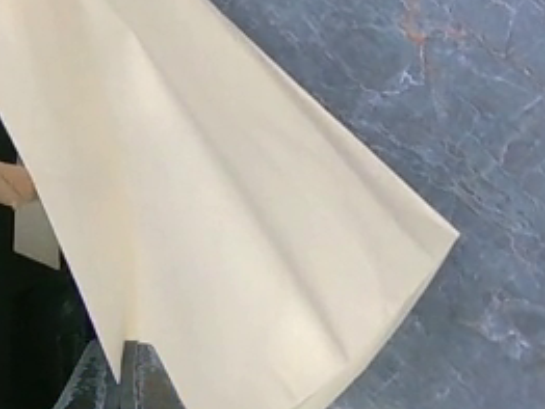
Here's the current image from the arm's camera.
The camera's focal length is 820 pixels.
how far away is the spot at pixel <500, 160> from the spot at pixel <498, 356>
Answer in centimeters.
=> About 9.0 cm
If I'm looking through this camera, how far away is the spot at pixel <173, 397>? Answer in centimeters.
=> About 11.2 cm
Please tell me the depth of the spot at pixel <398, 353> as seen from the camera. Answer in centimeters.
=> About 39.3 cm
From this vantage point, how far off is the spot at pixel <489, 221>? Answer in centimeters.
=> About 39.6 cm
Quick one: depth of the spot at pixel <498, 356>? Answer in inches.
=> About 15.4 in
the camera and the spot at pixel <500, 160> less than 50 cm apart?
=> Yes
